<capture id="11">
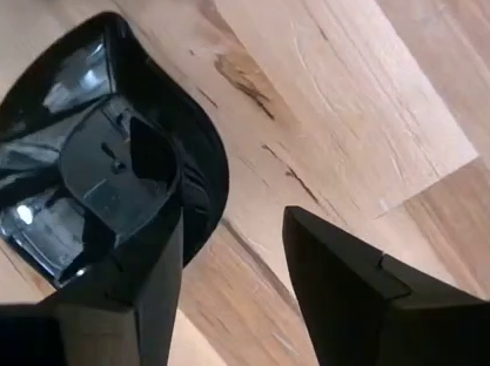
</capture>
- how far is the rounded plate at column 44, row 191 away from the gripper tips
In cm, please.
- about 7.2 cm
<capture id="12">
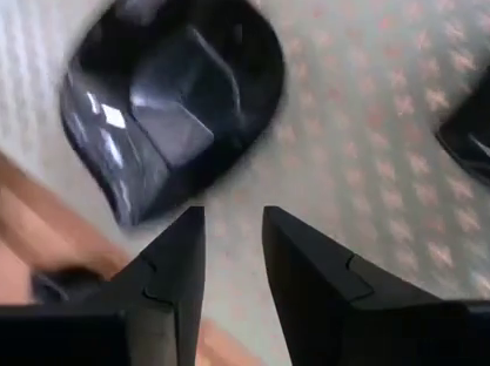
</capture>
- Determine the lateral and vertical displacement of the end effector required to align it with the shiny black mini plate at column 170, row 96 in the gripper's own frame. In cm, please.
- 2.1 cm to the left, then 2.6 cm up
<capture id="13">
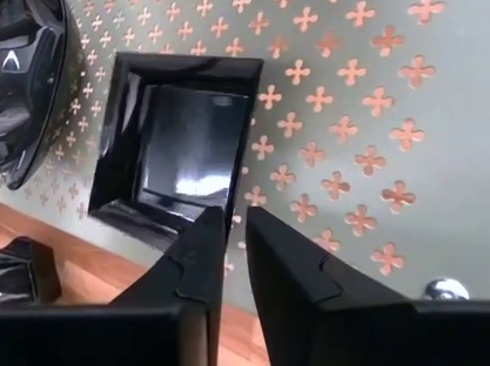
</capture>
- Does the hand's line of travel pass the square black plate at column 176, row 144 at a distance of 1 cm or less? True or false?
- false
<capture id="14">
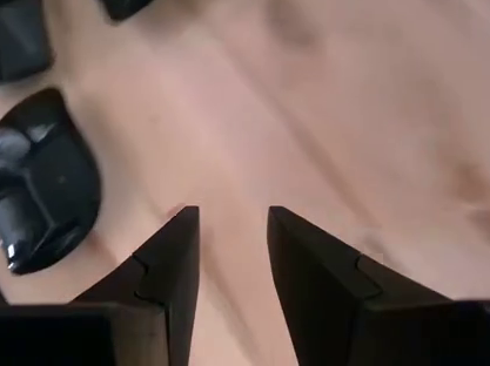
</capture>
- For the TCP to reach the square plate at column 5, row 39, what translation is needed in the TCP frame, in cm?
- 13.0 cm to the left, then 4.1 cm up, then 14.6 cm forward
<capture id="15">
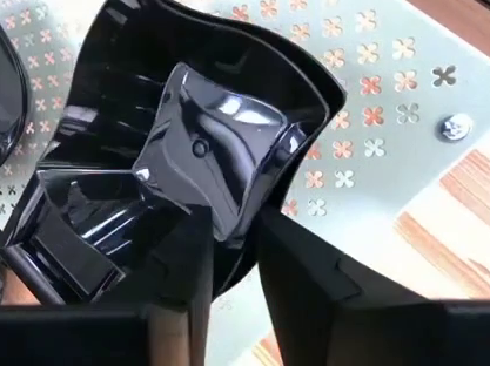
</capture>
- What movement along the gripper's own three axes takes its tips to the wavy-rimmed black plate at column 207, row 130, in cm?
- 0.8 cm to the left, then 2.3 cm up, then 1.2 cm forward
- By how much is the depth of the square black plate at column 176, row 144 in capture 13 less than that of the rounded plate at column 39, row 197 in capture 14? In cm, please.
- 6.7 cm
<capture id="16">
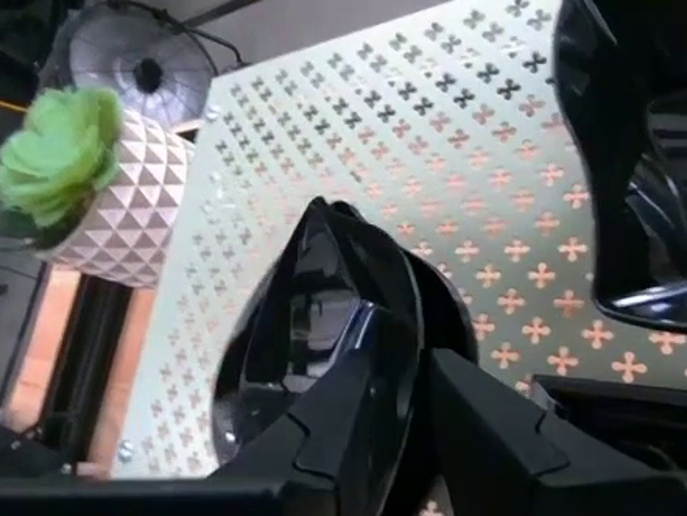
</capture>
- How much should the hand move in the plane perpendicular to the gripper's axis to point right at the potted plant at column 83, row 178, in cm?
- 18.3 cm to the left, then 0.5 cm up
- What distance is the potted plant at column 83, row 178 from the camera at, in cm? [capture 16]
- about 31.9 cm
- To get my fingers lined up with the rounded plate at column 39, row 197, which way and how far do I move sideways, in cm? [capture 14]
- 9.8 cm to the left
